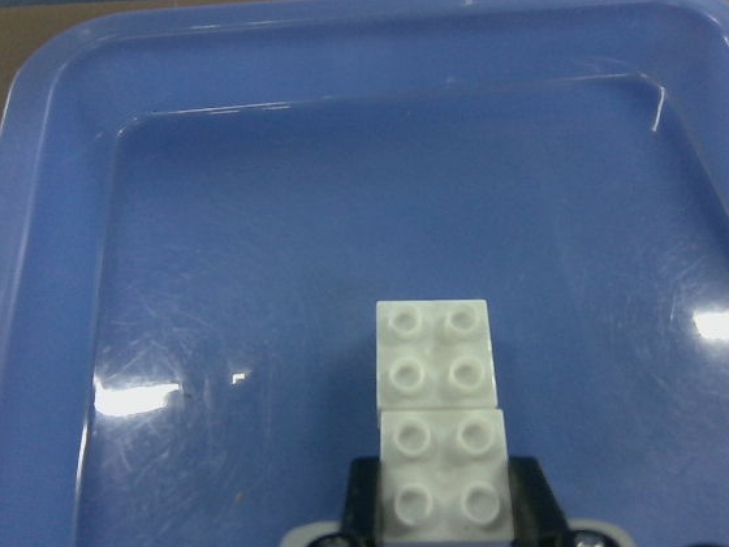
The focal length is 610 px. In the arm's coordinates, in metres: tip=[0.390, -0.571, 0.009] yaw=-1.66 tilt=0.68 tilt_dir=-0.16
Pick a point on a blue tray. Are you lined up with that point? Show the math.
Blue tray: at (581, 154)
Going straight down, the gripper lands at: (444, 495)
Error right in the picture: about 0.060 m
Error up in the picture: about 0.124 m
Picture right, in the arm's axes = (cos(yaw), sin(yaw)) = (cos(-1.66), sin(-1.66)) = (-0.089, -0.996)
Picture up, in the arm's axes = (-sin(yaw), cos(yaw)) = (0.996, -0.089)
Move = error right * picture right + error up * picture up = 0.060 * (-0.089, -0.996) + 0.124 * (0.996, -0.089) = (0.118, -0.071) m
New position = tip + move = (0.390, -0.571) + (0.118, -0.071) = (0.508, -0.642) m
Distance to move = sqrt(0.118^2 + (-0.071)^2) = 0.138 m
Lined up (within 0.02 m)? 0.138 >= 0.02, so no
